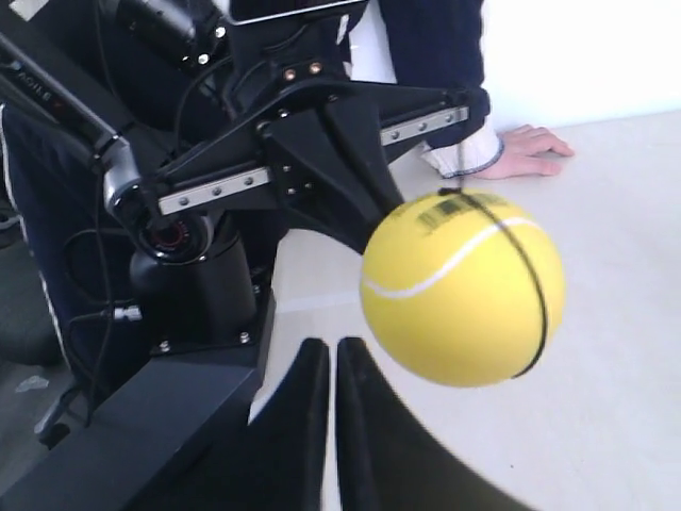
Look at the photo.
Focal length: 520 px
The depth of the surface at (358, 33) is 30.7 in.
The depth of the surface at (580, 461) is 14.1 in.
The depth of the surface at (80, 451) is 16.1 in.
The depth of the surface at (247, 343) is 18.2 in.
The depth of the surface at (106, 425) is 16.8 in.
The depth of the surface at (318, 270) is 24.2 in.
